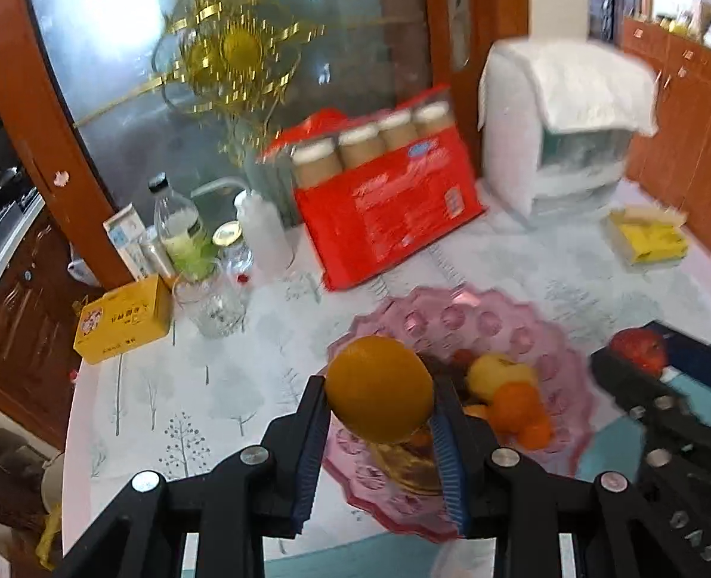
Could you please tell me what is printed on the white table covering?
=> It is printed with grey trees.
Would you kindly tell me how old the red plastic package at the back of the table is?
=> The photo can't show its age.
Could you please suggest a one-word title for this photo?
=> Fruit
Need depth of the white appliance near (560, 130) from the camera. Use meters.
=> Maybe 0.386 meters.
depth check: the yellow pack near (647, 240) beyond the yellow fruit near (495, 368)?
=> Yep
Need depth of the bottle near (182, 231) from the camera. Use meters.
=> 0.503 meters, roughly.
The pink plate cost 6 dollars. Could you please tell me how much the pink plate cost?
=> 6 dollars
Can you tell how far the spot at pixel (256, 136) is from the camera, in meters?
=> It's 0.559 meters away.
